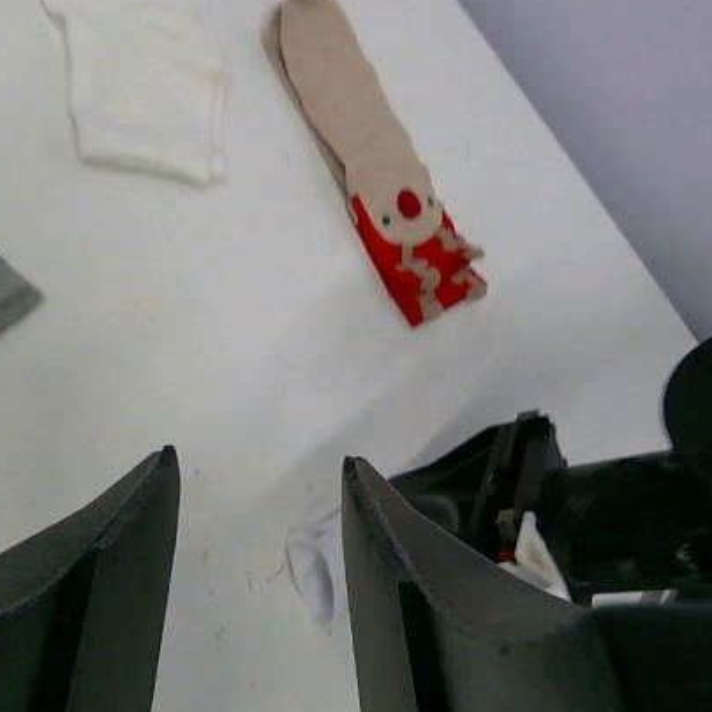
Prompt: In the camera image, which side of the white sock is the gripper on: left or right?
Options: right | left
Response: right

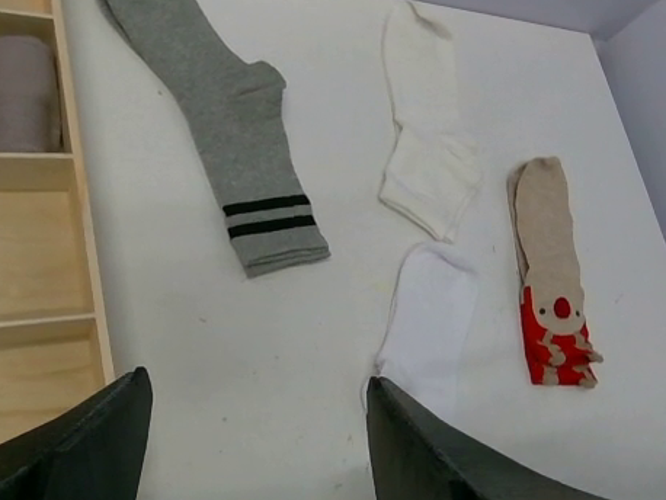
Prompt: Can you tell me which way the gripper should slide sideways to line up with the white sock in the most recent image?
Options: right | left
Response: right

